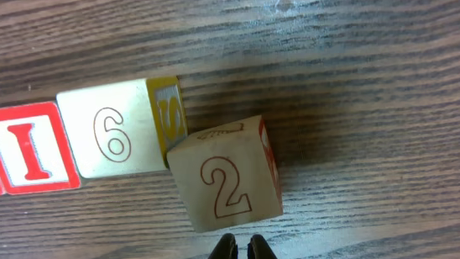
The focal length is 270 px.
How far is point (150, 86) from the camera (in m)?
0.083
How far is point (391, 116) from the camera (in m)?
0.103
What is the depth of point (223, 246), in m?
0.081
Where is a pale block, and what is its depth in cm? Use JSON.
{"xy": [122, 116], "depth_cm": 8.3}
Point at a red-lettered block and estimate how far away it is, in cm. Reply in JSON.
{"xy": [22, 129], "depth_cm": 8.8}
